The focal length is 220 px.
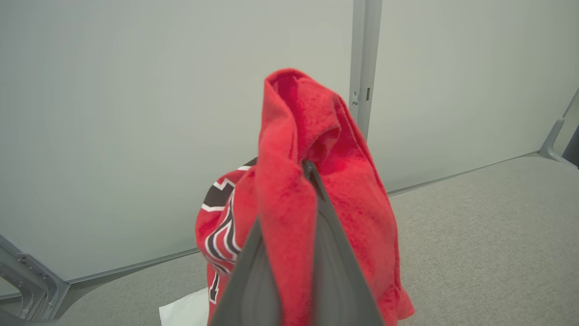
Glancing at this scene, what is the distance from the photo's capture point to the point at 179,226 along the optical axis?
66.4cm

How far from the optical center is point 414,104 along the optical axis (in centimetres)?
62.7

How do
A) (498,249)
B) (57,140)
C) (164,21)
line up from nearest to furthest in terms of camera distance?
(498,249), (164,21), (57,140)

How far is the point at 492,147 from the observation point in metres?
0.794

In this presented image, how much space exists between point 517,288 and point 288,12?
1.920 feet

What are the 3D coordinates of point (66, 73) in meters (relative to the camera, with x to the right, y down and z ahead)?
(-0.431, -0.161, 0.409)

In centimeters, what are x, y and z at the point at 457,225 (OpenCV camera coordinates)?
(29.8, 12.2, 38.1)

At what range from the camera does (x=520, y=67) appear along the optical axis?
63.1 centimetres

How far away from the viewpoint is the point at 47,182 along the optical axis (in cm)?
50.8

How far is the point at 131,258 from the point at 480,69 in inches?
47.18

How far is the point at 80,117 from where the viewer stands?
45.4 cm

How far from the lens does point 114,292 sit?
1.150 feet

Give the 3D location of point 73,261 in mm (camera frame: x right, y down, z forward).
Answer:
(-662, 323, 647)

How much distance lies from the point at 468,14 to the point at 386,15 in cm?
22.7

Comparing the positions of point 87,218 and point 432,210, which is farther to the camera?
point 87,218

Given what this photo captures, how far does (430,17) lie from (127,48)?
2.172ft

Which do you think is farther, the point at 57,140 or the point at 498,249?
the point at 57,140

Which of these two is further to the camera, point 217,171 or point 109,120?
point 217,171

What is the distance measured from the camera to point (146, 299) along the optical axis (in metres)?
0.327

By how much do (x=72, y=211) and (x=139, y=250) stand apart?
21.4 centimetres

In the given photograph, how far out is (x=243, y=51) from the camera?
0.461 meters

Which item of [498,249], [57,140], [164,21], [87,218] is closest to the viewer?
[498,249]

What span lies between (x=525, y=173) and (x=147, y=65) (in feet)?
2.827
